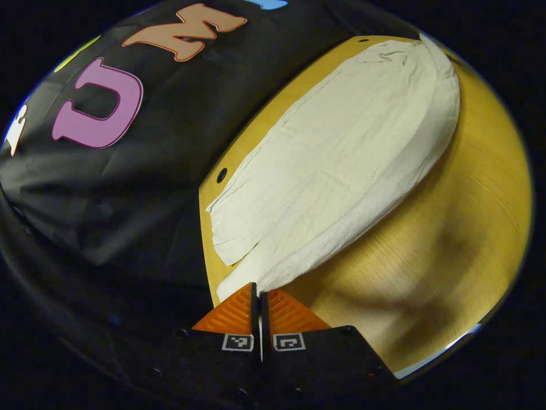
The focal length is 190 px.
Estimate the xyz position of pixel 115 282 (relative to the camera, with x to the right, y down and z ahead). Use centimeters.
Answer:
(-56.3, 31.5, 41.5)

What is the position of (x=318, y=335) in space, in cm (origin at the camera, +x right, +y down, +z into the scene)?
(2.2, 6.7, 6.1)

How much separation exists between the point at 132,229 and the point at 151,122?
41.3 centimetres

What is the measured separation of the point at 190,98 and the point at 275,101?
10.40 inches

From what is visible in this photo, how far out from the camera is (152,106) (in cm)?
35.0

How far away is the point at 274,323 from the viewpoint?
3.08 inches

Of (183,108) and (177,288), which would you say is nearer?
(183,108)

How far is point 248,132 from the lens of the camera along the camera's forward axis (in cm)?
52.4

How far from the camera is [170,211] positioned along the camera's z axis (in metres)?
0.58

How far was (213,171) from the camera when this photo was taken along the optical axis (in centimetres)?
58.6

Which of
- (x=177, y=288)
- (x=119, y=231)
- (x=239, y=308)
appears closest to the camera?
(x=239, y=308)

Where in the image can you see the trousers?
(340, 165)

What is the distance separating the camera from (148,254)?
570 millimetres

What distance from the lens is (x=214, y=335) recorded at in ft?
0.19

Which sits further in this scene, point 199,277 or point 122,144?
point 199,277

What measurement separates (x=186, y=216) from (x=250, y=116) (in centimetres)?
46.9

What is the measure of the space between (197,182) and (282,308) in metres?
0.59

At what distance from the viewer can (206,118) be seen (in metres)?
0.47
